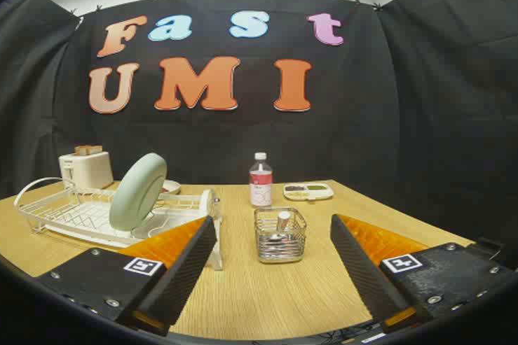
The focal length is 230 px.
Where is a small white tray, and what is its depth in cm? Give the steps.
Location: (308, 192)
Endpoints: (282, 192), (334, 192)
Apparent size = 334 - 282 = 52 px
Real size: about 16.7 cm
Distance = focal length * real size / apparent size = 230 * 16.7 / 52 = 73.9 cm
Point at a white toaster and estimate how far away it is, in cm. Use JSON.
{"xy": [86, 168], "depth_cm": 57.4}
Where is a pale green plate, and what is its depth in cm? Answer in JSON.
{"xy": [138, 191], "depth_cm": 29.0}
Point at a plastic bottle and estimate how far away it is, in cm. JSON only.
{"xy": [260, 180], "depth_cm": 58.9}
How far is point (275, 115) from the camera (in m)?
0.930
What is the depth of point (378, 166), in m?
0.972
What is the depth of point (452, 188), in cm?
68.1
